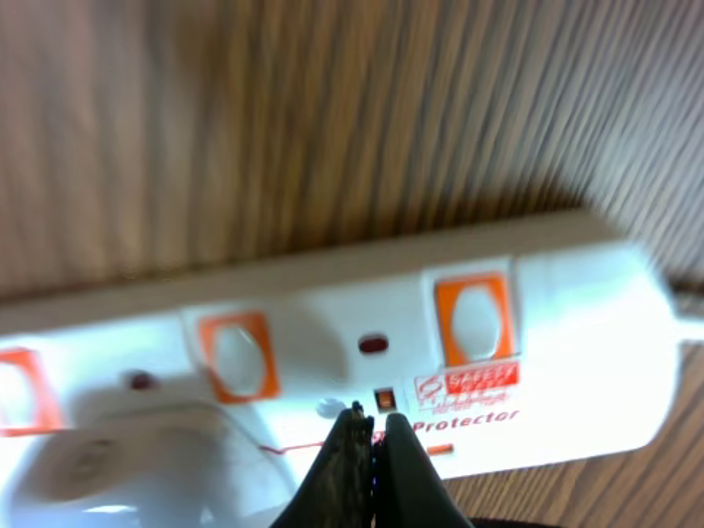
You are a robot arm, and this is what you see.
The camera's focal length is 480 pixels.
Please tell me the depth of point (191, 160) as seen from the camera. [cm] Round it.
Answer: 11
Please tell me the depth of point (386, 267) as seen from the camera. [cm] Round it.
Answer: 11
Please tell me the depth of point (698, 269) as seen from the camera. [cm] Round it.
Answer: 13
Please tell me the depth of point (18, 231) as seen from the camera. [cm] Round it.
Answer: 12
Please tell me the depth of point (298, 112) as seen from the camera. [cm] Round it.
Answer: 11
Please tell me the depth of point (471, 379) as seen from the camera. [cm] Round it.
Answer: 11
